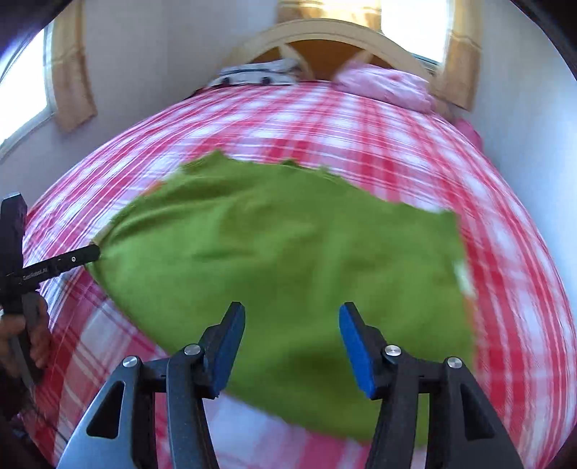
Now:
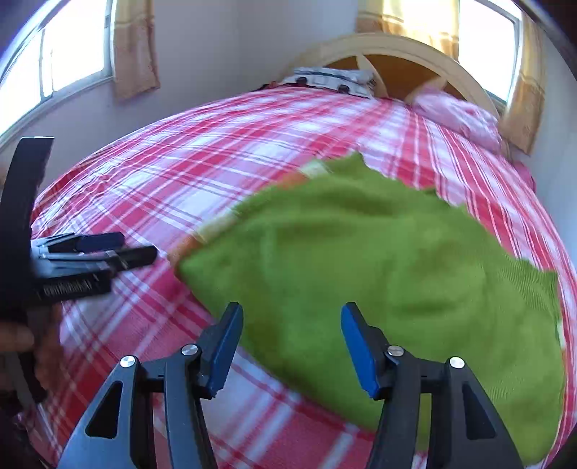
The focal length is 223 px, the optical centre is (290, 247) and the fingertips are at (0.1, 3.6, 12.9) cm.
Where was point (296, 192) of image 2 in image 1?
[151, 196]
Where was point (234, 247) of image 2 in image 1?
[111, 249]
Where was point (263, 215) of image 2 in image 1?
[128, 219]
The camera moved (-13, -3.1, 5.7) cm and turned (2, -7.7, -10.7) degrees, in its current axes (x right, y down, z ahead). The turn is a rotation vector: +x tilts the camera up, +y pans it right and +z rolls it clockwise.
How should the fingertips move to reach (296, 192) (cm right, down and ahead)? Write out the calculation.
Same point in image 1: (151, 196)
Lens distortion: too large to triangulate
Estimated depth ~ 19.8 cm
Right of the camera = (x - centre x) * depth / focal length = (296 - 290) * 19.8 / 223 = 0.5 cm
Down from the camera = (y - centre y) * depth / focal length = (192 - 247) * 19.8 / 223 = -4.9 cm
From the fingertips = (right, down, depth) - fingertips = (0.5, -4.9, 19.8) - (0.1, 3.6, 12.9) = (0.4, -8.5, 6.9) cm
Between the fingers? no
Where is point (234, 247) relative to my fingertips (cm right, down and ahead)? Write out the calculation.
Same point in image 1: (111, 249)
Lens distortion: too large to triangulate
Estimated depth ~ 15.7 cm
Right of the camera = (x - centre x) * depth / focal length = (234 - 290) * 15.7 / 223 = -3.9 cm
Down from the camera = (y - centre y) * depth / focal length = (247 - 247) * 15.7 / 223 = 0.0 cm
From the fingertips = (right, down, depth) - fingertips = (-3.9, 0.0, 15.7) - (0.1, 3.6, 12.9) = (-4.0, -3.6, 2.8) cm
Between the fingers? no
